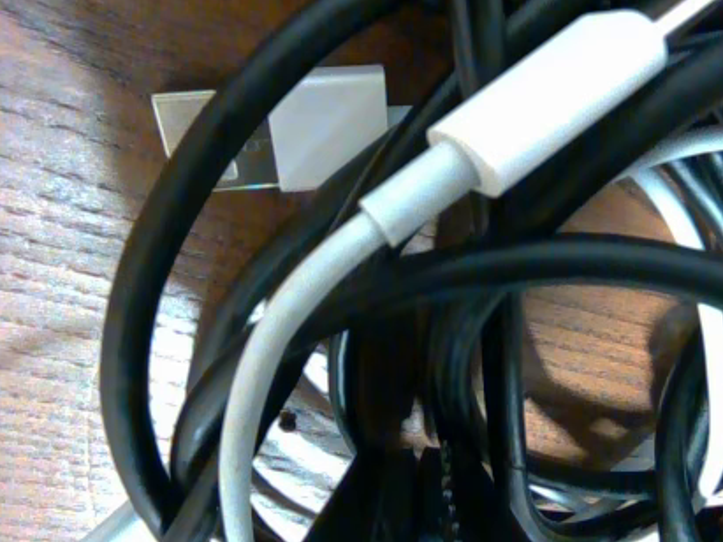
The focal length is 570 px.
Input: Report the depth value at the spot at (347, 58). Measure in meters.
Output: About 0.068 meters from the camera.
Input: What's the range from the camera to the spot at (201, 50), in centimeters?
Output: It's about 6.6 centimeters away.
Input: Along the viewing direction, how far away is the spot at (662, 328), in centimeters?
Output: Estimated at 9.3 centimeters.
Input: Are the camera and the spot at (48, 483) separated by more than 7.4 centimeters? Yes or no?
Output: yes
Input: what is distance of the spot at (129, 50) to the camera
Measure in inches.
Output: Close to 2.6 inches.
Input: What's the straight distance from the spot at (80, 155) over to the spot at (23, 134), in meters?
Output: Looks like 0.006 meters.
